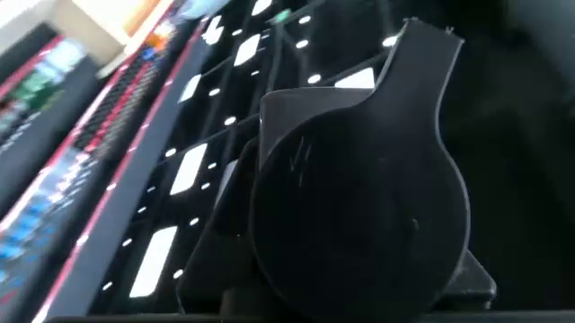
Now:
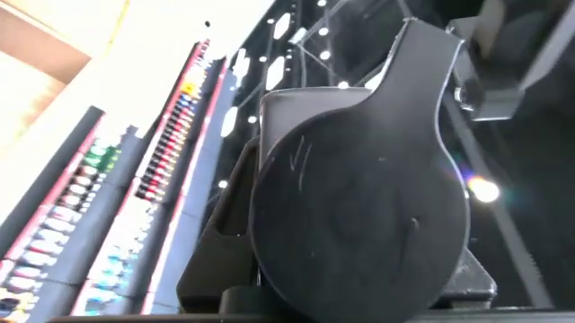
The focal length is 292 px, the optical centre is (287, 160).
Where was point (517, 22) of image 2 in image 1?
out of view
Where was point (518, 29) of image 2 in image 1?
out of view
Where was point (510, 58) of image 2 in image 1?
out of view
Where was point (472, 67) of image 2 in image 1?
out of view
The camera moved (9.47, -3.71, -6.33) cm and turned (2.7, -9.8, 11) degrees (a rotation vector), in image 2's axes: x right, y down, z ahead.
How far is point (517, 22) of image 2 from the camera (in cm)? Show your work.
Same point in image 1: out of view, so can't triangulate
Depth by eye ≈ 17.2 cm
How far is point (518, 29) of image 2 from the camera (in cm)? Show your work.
Same point in image 1: out of view, so can't triangulate
Depth by eye ≈ 17.4 cm
